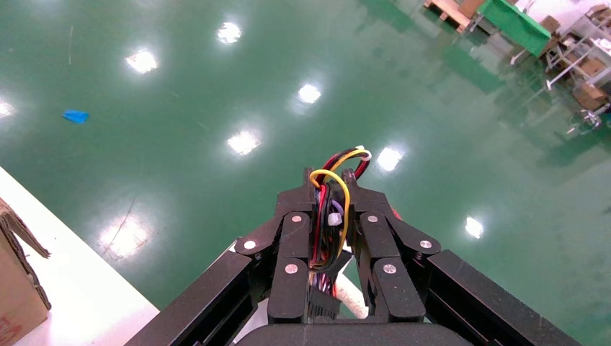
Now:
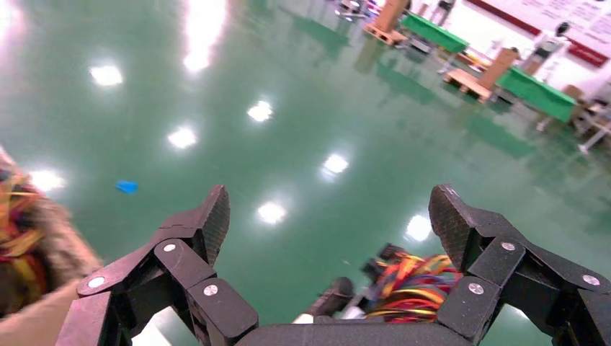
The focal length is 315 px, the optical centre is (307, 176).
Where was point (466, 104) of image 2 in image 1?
[444, 33]
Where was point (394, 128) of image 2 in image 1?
[368, 57]
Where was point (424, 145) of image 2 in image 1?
[397, 77]
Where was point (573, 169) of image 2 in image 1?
[537, 105]
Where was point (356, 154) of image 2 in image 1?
[328, 84]
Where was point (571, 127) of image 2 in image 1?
[542, 62]
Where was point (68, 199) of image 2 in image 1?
[7, 129]
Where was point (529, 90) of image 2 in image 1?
[509, 20]
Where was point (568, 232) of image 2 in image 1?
[521, 165]
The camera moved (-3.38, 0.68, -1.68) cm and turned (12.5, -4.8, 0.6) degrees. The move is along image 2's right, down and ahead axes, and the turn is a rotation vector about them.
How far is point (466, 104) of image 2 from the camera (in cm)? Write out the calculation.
Match in image 1: (444, 33)
Lens distortion: small
Corrected for the turn = (444, 33) rotated by (-12.5, 4.8, -0.6) degrees = (464, 104)
Disparity in x = 464 - 466 = -2 px, too small to triangulate
Depth ≈ 490.6 cm
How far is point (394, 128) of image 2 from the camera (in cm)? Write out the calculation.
Match in image 1: (368, 57)
Lens distortion: small
Corrected for the turn = (368, 57) rotated by (-12.5, 4.8, -0.6) degrees = (391, 128)
Disparity in x = 391 - 394 = -3 px, too small to triangulate
Depth ≈ 321.0 cm
